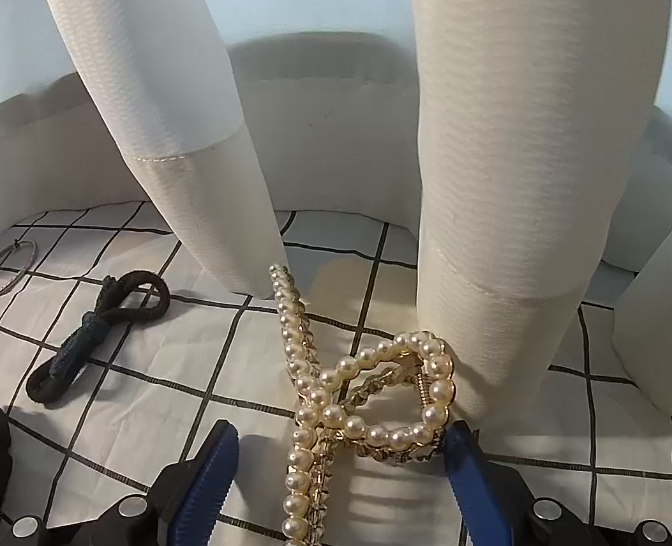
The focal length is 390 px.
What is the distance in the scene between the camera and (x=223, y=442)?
0.314 feet

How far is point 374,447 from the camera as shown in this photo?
95 millimetres

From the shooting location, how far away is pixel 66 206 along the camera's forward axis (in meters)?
0.207

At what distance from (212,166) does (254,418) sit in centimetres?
7.6

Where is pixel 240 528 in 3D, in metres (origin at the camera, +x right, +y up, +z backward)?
(-0.027, -0.069, -0.089)

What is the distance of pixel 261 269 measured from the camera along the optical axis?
13.6 centimetres

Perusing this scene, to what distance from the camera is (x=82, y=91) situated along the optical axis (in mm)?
157

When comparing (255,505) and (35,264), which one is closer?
(255,505)

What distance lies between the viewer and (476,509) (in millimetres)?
77

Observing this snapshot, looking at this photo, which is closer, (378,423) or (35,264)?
(378,423)

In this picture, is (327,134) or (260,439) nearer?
(260,439)

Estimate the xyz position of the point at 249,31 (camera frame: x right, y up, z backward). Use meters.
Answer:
(-0.033, 0.095, -0.130)

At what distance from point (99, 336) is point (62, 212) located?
0.131 meters

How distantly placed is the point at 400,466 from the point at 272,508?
1.53 inches

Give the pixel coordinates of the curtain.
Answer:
[505, 171]

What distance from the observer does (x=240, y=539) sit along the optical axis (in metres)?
0.087

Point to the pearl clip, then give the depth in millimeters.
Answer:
(341,414), 93 millimeters

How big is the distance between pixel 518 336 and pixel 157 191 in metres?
0.107

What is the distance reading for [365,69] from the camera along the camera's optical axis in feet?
0.444
